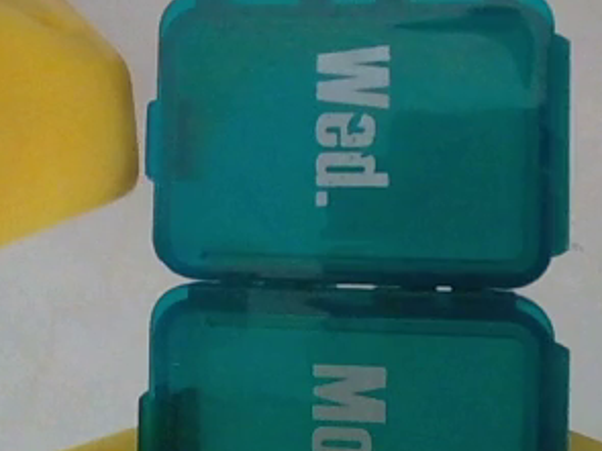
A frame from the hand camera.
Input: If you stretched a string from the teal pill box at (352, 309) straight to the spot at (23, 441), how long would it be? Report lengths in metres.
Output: About 0.226 m
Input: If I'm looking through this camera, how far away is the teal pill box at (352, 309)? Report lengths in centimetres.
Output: About 7.5 cm
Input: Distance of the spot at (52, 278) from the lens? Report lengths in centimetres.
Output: About 27.7 cm
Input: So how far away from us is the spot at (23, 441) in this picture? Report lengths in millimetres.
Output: About 271 mm
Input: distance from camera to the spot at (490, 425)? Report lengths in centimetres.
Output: About 7.3 cm
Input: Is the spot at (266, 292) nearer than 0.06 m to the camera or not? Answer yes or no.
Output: No
